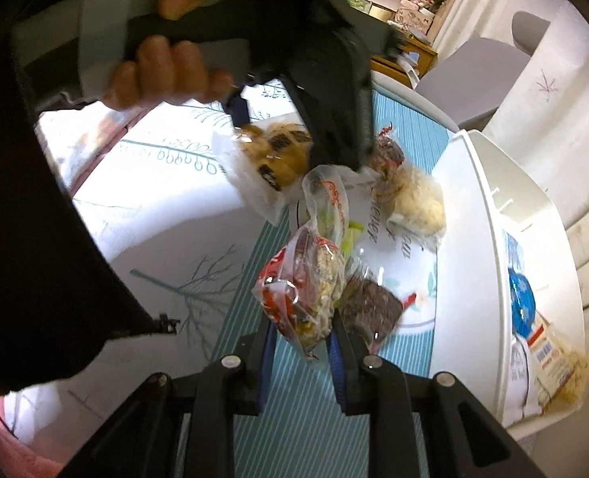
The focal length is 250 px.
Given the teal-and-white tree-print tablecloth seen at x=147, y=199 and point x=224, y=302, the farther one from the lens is the teal-and-white tree-print tablecloth seen at x=147, y=199.
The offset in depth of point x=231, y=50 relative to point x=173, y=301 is -6.8 cm.
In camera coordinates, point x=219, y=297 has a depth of 16.5 cm.
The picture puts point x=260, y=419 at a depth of 12.9 cm.
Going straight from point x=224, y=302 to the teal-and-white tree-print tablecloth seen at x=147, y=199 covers 11.9 cm.
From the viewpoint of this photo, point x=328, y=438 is 12.8 cm away.
